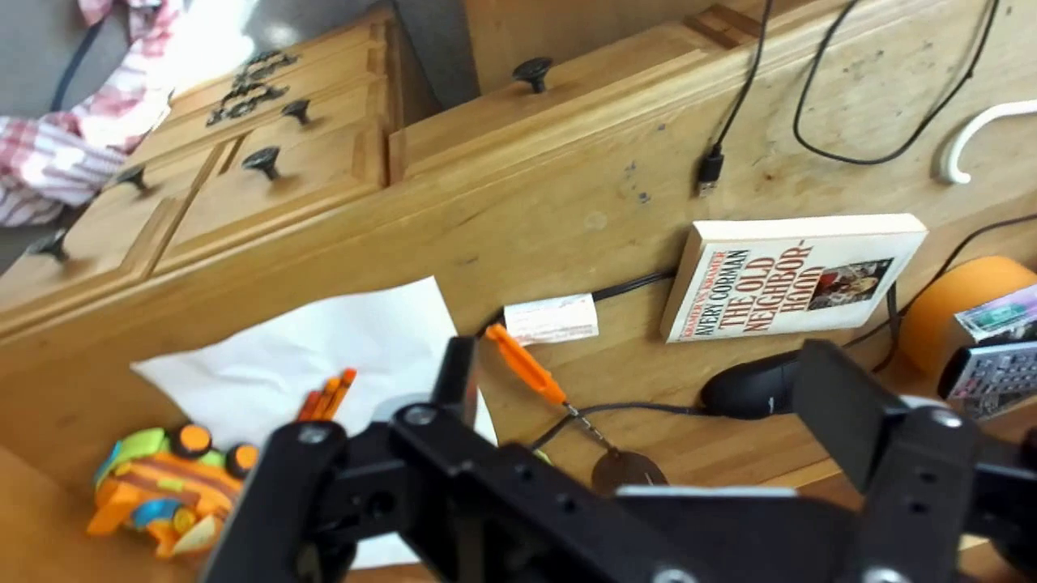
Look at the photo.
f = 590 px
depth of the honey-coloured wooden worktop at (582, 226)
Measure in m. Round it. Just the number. 0.41
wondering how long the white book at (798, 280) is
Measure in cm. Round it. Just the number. 18
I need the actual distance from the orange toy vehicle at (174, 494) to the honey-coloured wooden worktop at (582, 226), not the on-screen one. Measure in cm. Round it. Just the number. 36
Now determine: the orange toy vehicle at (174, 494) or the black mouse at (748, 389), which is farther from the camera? black mouse
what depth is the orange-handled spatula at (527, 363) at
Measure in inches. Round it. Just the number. 18
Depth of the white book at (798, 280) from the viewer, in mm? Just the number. 443
